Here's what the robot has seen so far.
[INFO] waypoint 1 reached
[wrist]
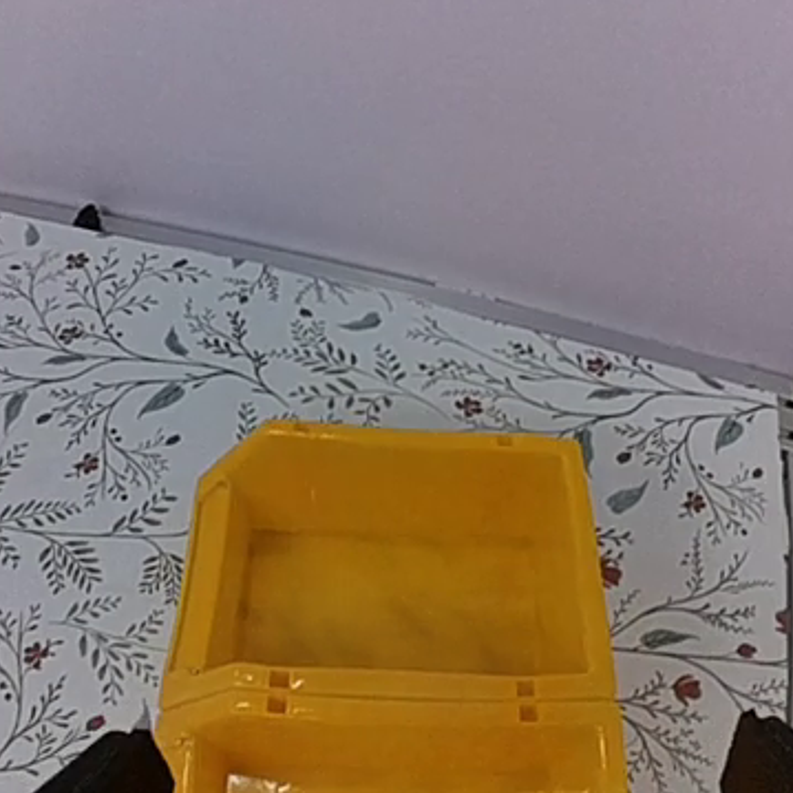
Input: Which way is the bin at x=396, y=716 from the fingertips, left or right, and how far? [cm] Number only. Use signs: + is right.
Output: -1.3
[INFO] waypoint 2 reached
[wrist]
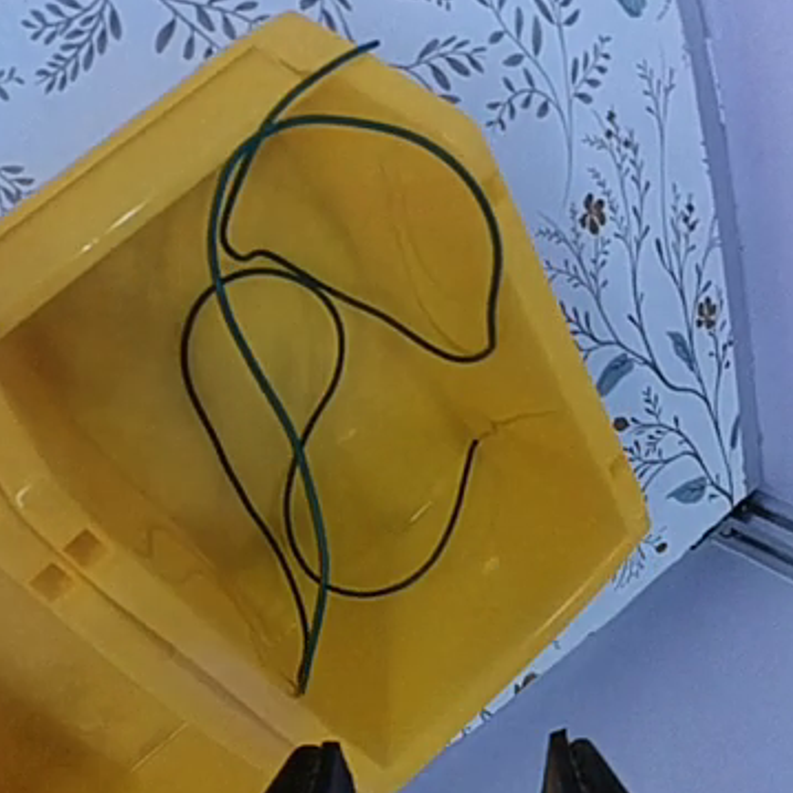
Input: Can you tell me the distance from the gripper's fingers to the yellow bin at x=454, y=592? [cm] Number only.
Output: 13.3
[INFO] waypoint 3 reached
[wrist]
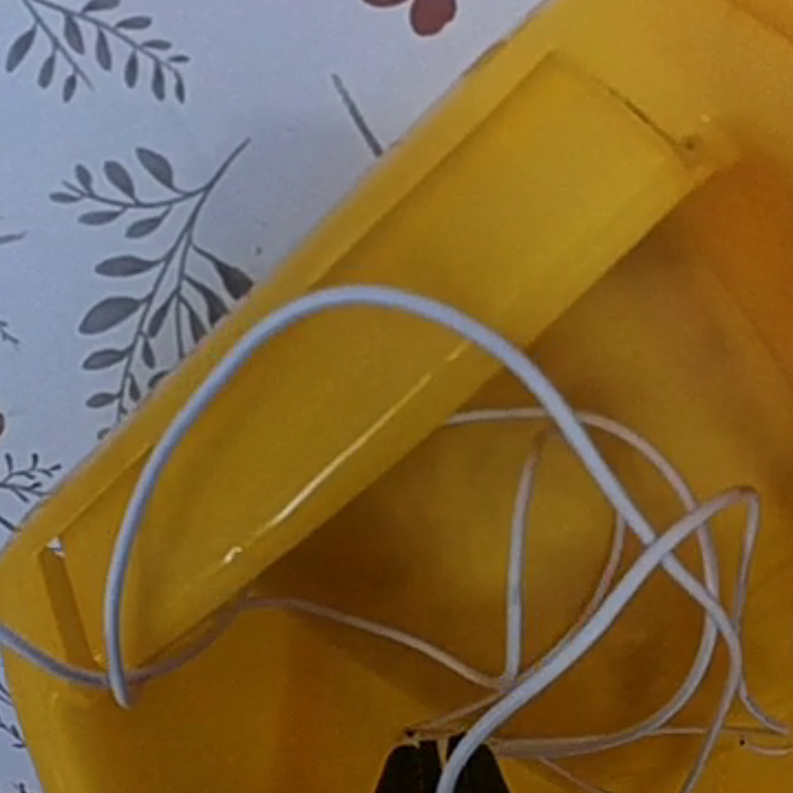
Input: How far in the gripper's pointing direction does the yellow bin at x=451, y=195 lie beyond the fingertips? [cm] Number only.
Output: 1.2
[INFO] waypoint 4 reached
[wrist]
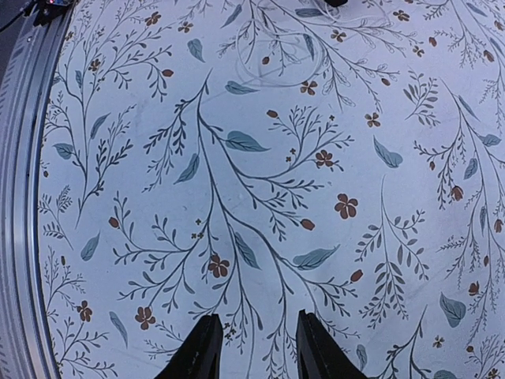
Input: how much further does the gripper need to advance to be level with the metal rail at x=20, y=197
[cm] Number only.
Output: 12.5
